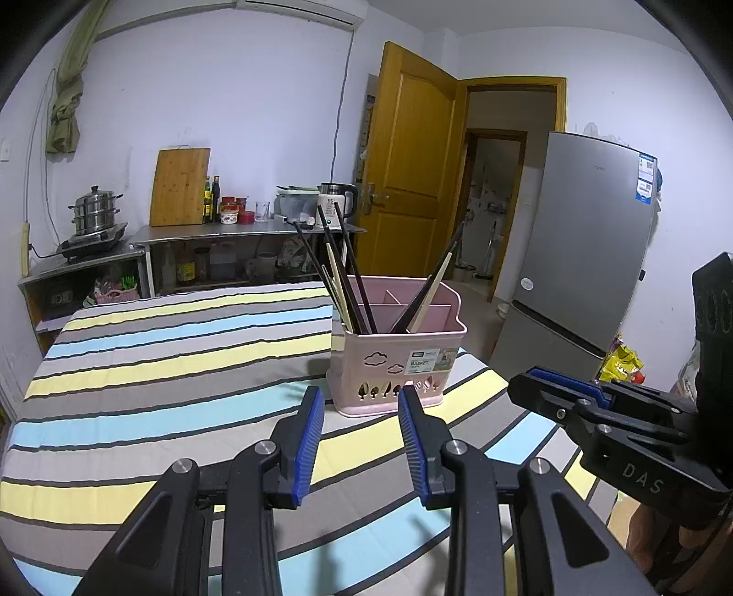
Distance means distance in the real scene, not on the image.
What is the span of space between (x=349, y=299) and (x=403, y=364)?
97 millimetres

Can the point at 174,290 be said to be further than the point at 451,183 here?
No

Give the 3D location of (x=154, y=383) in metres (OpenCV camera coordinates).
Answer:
(-0.280, 0.086, 0.296)

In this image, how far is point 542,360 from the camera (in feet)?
3.283

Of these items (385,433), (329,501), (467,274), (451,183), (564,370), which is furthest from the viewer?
(467,274)

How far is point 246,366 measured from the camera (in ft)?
1.208

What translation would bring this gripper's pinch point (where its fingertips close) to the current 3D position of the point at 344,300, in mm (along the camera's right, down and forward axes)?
(-17, -54, 140)

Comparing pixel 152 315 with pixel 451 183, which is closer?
pixel 152 315

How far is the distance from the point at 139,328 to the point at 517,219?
10.455 feet

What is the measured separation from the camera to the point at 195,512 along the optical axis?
5.2cm

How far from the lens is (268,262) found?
1572 millimetres

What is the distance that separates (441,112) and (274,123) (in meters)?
1.096

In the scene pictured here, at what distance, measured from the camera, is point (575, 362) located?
2.834 feet

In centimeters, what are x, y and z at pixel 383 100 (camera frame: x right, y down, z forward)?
(11.7, -125.2, 124.6)

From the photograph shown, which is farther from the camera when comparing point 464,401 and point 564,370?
point 564,370

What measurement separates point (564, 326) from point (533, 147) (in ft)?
7.831

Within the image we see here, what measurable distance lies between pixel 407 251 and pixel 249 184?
1117 millimetres

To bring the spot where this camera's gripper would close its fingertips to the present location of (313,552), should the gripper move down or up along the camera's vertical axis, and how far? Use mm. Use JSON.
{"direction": "down", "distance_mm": 152}

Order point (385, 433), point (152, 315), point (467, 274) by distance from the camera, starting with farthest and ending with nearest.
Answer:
point (467, 274) → point (152, 315) → point (385, 433)

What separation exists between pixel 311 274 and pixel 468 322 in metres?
1.466

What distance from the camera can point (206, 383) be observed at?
0.325m

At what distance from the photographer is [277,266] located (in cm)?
162.4

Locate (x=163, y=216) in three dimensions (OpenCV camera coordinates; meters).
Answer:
(-1.085, -0.564, 1.178)

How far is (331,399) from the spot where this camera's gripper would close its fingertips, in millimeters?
226

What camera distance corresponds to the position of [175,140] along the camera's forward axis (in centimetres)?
105.8

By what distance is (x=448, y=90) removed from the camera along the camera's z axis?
4.621 feet

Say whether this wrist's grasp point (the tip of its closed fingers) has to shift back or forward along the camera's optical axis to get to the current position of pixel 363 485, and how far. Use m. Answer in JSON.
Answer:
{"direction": "forward", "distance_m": 0.105}
